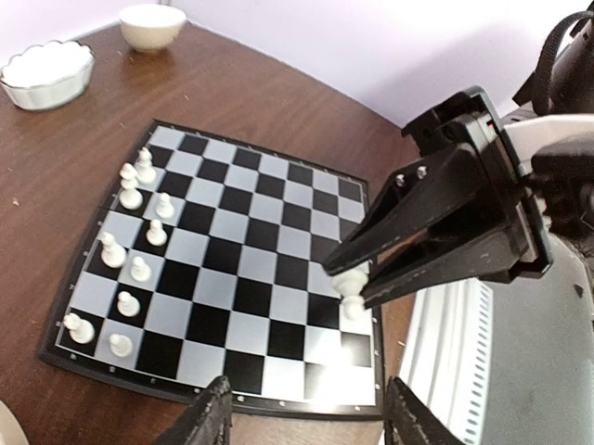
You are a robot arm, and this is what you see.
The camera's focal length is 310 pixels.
[request] Need depth of the surface at (539,337) from the camera. In centimeters, please. Number only.
[reply] 37.0
[request] Could you estimate how far the surface at (167,167) is from the camera (centimeters)? Number only.
[reply] 29.4
[request] From the camera's point of view, which is nearer: the surface at (288,120) or the surface at (115,395)?
[reply] surface at (115,395)
[request] Out of the surface at (348,399) and the surface at (461,174), which is closer in?
[reply] surface at (461,174)
[request] Tell me the distance between the surface at (167,167) and the surface at (178,82). In centimeters, please. Number only.
[reply] 20.5
